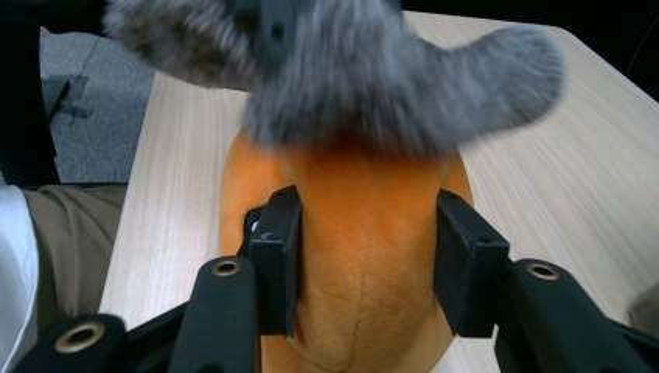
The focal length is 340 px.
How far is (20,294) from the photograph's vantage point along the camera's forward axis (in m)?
0.238

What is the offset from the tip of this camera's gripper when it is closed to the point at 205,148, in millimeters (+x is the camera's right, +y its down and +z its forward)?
(-102, -35, 144)

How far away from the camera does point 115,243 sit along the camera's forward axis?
0.646 feet

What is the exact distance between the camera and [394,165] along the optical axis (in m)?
0.083

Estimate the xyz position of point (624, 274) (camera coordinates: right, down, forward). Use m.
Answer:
(0.216, 0.065, 0.246)

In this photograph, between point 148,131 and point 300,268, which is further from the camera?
point 148,131

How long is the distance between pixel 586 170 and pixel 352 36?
1.158 ft

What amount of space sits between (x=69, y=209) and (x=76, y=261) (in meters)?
0.051

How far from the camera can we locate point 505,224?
257 millimetres

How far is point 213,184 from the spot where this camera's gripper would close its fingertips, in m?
0.153

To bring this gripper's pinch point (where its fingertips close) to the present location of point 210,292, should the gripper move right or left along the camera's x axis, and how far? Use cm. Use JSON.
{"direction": "left", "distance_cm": 3.0}

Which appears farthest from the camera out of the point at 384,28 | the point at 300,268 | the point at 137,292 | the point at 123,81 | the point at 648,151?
the point at 123,81

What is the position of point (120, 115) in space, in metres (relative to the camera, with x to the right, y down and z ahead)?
(-0.724, -0.245, 1.164)

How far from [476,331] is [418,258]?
2.0cm

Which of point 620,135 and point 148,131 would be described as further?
point 620,135

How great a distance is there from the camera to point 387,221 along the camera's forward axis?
83 mm

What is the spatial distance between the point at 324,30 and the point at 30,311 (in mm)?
290

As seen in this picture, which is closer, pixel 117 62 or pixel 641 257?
pixel 641 257

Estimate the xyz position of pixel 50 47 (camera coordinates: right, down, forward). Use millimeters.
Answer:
(-1101, -549, 1325)

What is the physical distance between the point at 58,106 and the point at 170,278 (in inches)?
50.79

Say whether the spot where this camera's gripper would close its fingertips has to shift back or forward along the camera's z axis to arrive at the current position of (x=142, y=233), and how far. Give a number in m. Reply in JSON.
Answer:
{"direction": "forward", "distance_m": 0.091}

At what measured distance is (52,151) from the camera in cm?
42.6

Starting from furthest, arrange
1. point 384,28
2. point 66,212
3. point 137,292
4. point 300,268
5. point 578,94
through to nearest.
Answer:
point 578,94, point 66,212, point 137,292, point 300,268, point 384,28

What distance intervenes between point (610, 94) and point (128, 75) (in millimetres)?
1467

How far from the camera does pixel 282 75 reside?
6.0cm

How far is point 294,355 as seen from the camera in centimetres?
9.3

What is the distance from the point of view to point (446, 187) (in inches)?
3.98
